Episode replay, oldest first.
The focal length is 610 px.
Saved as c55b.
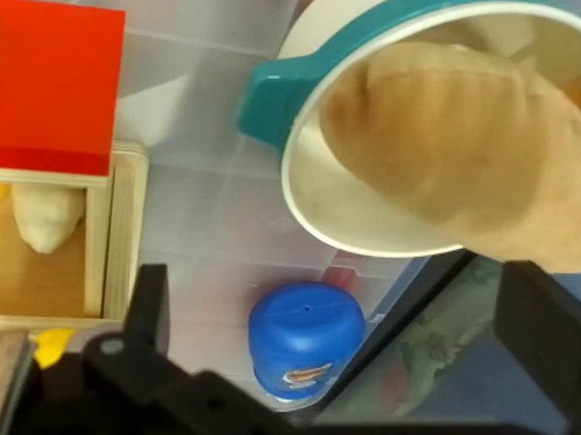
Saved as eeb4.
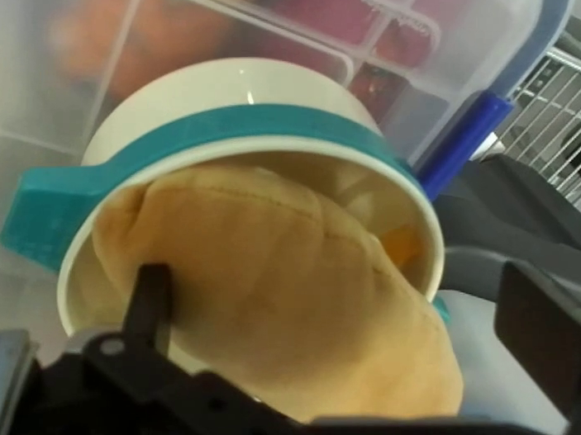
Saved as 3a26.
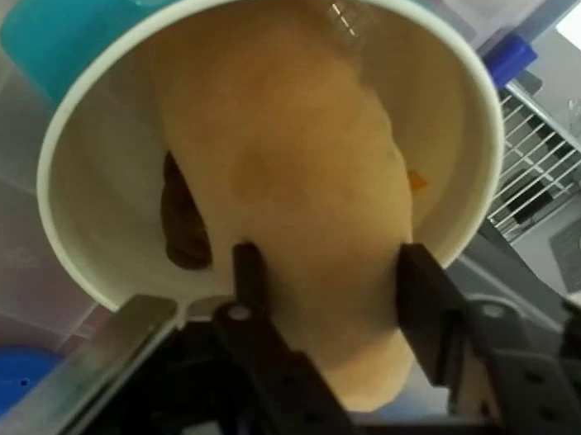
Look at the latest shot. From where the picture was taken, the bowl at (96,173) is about 18.8 cm away.
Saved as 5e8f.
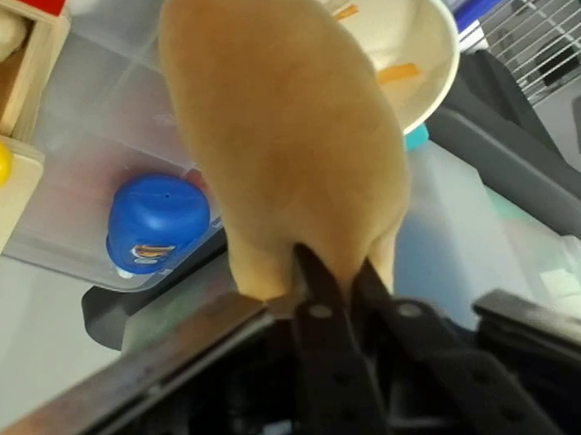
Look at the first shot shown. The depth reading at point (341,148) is 20.2 cm.
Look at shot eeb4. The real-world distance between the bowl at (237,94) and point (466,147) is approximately 11.7 cm.
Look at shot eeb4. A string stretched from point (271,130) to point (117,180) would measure 4.3 cm.
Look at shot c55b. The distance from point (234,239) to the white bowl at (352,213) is 10.9 cm.
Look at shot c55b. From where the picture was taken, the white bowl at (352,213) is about 27.0 cm away.
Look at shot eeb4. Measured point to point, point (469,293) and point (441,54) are 21.0 cm apart.
